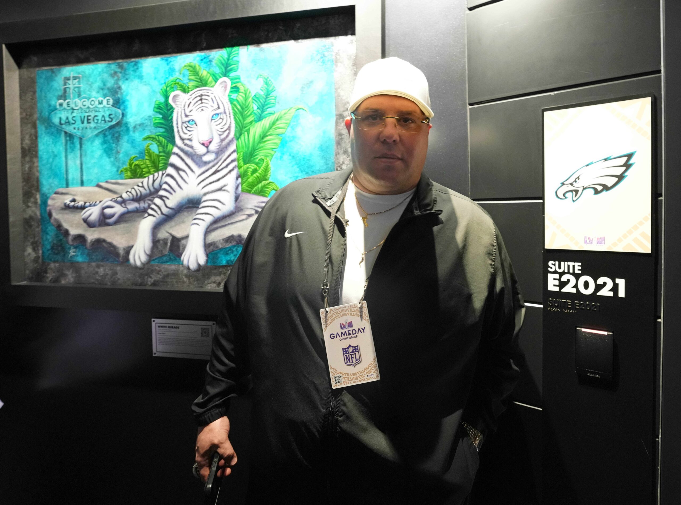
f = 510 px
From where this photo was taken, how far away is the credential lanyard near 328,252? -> About 124.7 cm from the camera.
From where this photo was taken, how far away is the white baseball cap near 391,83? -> About 123.2 cm from the camera.
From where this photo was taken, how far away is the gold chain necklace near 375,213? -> About 131.2 cm from the camera.
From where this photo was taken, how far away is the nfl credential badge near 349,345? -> About 119.5 cm from the camera.
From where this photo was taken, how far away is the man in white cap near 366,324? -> About 119.4 cm from the camera.
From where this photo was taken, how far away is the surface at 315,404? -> About 119.8 cm from the camera.
